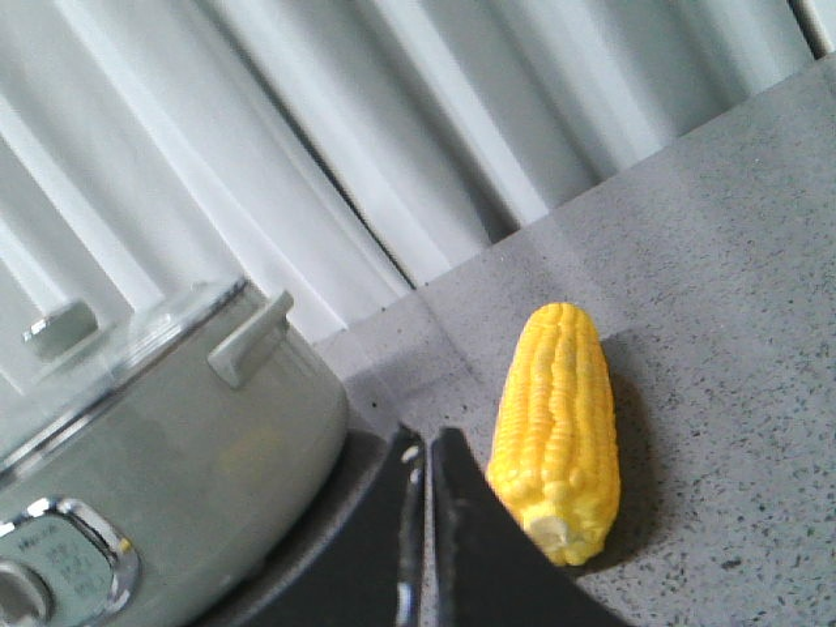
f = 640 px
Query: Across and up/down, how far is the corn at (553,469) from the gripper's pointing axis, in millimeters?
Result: Right 45 mm; down 61 mm.
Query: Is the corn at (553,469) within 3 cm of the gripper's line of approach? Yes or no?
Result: No.
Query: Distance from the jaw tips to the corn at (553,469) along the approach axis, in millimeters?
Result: 86 mm.
